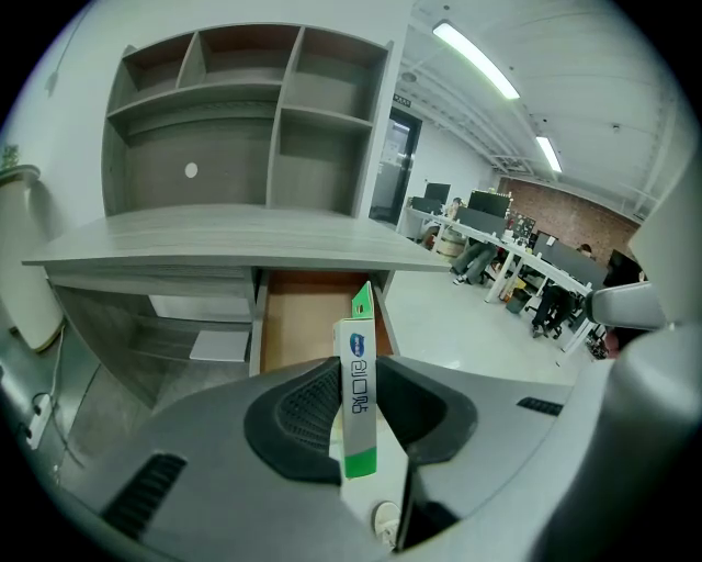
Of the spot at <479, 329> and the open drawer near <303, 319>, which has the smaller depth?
The open drawer near <303, 319>.

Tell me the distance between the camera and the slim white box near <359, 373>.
Roughly 4.1in.

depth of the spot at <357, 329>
Roughly 4.4in.

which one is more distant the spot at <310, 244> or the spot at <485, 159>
The spot at <485, 159>.

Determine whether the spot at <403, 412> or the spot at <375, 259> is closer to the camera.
The spot at <403, 412>.

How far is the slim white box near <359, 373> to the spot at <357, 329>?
Roughly 1.2in.

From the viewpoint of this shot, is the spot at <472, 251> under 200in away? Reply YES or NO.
YES.

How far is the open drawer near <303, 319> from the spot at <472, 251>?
Roughly 108.0in.

